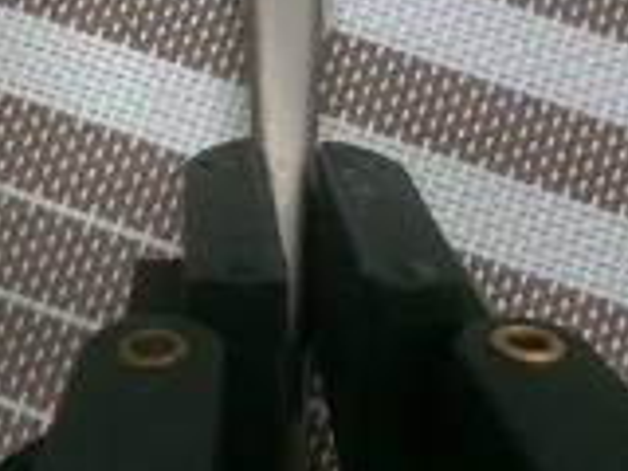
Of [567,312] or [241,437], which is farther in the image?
[567,312]

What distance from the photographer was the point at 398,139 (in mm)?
115

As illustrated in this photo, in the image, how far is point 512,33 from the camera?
0.389 feet

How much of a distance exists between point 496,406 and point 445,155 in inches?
2.18

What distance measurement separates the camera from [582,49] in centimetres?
11.9

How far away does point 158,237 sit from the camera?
0.110 meters

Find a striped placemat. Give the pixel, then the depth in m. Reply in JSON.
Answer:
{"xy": [618, 60], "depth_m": 0.120}

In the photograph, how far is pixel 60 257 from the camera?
0.108 meters

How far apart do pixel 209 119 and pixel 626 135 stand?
0.055 m

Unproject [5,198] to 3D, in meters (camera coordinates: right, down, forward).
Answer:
(-0.040, -0.005, 0.108)

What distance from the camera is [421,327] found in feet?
0.242

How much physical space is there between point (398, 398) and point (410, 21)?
60 mm

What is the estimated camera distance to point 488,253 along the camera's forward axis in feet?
0.374

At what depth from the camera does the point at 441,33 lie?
0.385 ft

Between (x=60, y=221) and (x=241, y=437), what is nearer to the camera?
(x=241, y=437)

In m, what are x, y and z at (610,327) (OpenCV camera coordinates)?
(0.038, 0.012, 0.114)
